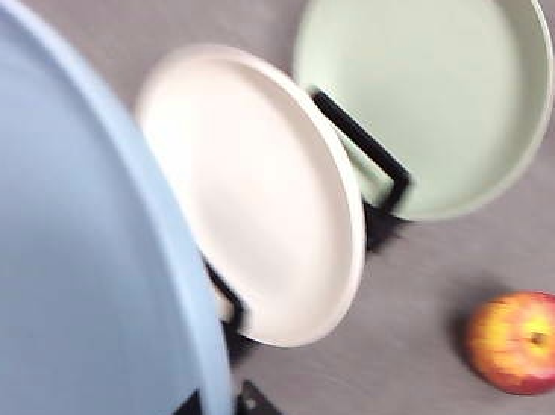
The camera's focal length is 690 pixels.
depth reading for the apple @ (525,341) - 18.6 in
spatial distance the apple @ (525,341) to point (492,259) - 4.1 in
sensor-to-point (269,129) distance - 17.5 in
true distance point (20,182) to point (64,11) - 22.3 in
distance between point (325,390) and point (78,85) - 16.6 in
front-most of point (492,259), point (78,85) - point (78,85)
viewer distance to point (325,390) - 19.9 in
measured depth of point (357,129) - 20.5 in
